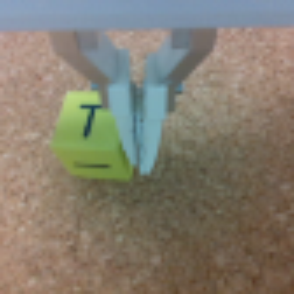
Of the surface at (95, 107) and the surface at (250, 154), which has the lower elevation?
the surface at (250, 154)
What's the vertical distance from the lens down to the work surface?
17.9 centimeters
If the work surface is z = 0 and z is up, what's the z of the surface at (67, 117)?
4.7 centimeters
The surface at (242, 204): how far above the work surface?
0.0 centimeters
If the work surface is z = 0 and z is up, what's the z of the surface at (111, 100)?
2.2 centimeters
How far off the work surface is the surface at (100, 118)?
2.0 centimeters
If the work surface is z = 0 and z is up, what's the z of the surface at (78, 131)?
4.7 centimeters
